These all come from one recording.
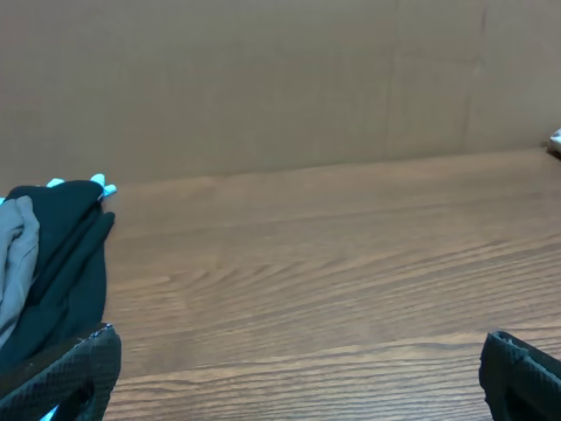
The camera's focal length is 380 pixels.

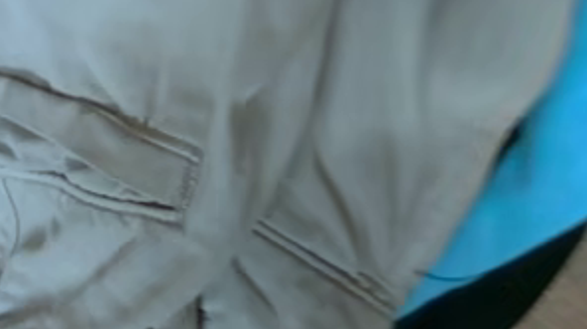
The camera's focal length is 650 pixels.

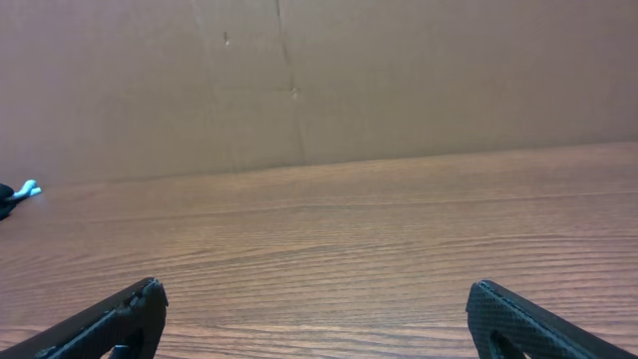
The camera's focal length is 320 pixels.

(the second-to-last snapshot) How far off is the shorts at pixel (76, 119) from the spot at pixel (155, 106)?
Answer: Roughly 24 mm
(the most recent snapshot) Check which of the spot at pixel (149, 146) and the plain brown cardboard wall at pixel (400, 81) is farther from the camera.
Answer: The spot at pixel (149, 146)
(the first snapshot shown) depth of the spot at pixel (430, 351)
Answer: Roughly 289 mm
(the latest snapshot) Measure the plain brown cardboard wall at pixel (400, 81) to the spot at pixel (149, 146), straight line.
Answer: Roughly 521 mm
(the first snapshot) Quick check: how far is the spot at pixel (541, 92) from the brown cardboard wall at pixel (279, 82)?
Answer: Roughly 452 mm
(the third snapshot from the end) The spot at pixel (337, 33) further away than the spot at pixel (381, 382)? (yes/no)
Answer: Yes
